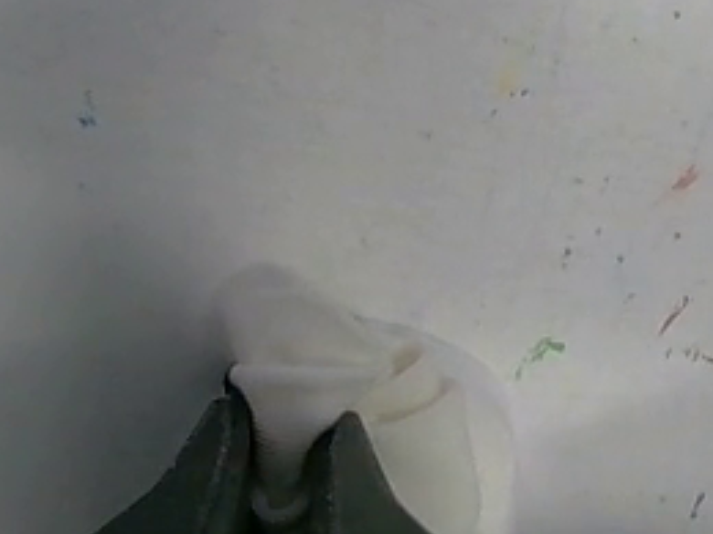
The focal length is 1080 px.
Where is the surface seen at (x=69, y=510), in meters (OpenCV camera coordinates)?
(-0.041, 0.035, 0.153)

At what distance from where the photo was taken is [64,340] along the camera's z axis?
0.143 m

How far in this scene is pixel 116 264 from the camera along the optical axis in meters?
0.143

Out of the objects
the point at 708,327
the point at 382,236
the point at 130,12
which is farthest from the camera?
the point at 708,327

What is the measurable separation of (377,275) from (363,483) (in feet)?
0.192

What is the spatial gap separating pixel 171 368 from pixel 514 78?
0.068 meters

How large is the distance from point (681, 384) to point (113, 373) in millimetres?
118

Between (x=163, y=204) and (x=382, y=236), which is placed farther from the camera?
(x=382, y=236)

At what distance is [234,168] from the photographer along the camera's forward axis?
14.7 centimetres

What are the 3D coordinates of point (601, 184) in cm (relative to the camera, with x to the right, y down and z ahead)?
(4.1, -1.4, 18.3)

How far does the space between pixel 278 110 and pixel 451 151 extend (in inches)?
1.22

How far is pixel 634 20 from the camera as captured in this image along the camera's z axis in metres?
0.174

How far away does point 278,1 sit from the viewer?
0.465 feet

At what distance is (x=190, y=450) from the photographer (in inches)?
4.74

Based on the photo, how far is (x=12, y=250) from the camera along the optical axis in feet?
0.443

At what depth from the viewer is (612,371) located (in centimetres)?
20.2

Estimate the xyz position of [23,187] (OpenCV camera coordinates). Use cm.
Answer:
(-4.1, -1.0, 13.3)

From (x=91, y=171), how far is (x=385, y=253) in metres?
0.049

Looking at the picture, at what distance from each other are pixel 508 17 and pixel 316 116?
34mm

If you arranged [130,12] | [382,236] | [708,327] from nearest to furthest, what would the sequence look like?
[130,12], [382,236], [708,327]

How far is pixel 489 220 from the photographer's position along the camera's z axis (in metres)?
0.174

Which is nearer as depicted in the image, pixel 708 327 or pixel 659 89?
pixel 659 89

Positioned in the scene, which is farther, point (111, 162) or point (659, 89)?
point (659, 89)
